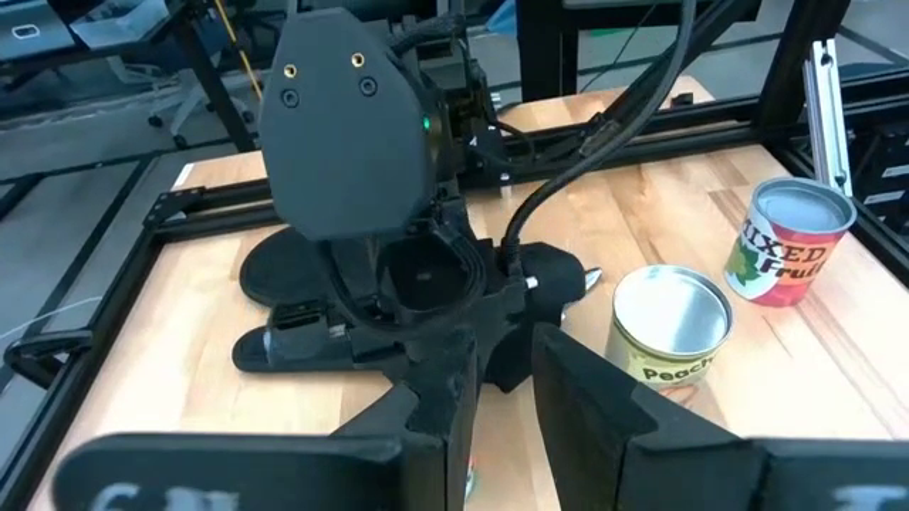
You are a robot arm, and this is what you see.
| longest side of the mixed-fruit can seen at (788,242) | 0.103 meters |
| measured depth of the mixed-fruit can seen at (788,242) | 0.327 meters |
